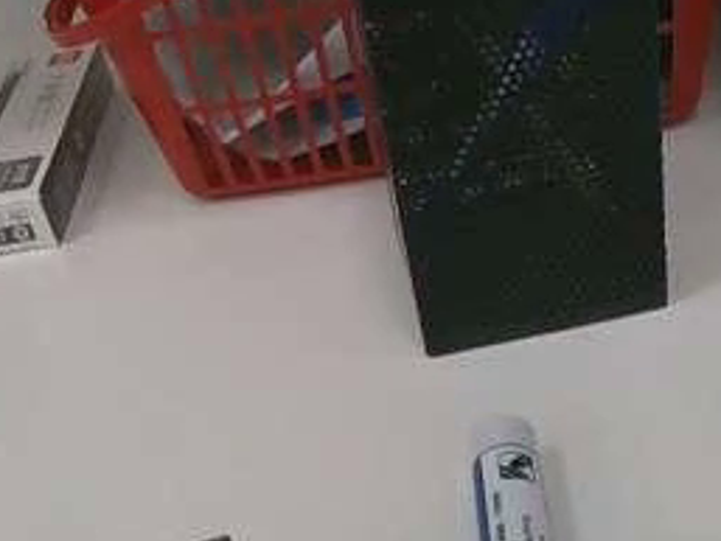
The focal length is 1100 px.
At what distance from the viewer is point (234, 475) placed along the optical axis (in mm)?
288

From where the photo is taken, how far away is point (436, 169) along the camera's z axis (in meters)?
0.280

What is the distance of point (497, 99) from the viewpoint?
0.271 meters

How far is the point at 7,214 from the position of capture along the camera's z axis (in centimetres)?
40.3

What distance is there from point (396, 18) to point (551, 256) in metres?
0.081

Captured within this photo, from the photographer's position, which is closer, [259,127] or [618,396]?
[618,396]

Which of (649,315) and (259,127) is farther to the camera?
(259,127)

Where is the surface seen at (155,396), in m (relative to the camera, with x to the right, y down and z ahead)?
(-0.059, 0.037, 0.323)

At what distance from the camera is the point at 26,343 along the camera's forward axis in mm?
360

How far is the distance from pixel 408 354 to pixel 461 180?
0.060 m

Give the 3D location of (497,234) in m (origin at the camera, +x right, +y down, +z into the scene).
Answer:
(0.037, -0.010, 0.293)

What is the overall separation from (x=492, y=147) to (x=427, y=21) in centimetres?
3.8

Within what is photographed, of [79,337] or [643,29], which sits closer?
[643,29]

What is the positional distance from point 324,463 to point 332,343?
0.167 ft

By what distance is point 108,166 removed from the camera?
18.02 inches

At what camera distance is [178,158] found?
0.403 metres

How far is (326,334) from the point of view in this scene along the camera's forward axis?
1.090ft

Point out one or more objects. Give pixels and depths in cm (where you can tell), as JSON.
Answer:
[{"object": "small box", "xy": [7, 147], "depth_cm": 43.9}, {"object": "red basket", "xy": [363, 155]}, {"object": "white-and-blue pen", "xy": [511, 531], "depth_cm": 23.4}, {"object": "pen holder", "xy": [511, 133], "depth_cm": 27.7}]
